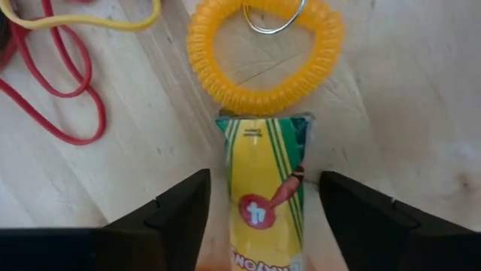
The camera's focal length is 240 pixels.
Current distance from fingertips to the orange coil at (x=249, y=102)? 4.1 cm
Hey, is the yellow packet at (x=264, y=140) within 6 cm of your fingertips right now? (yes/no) yes
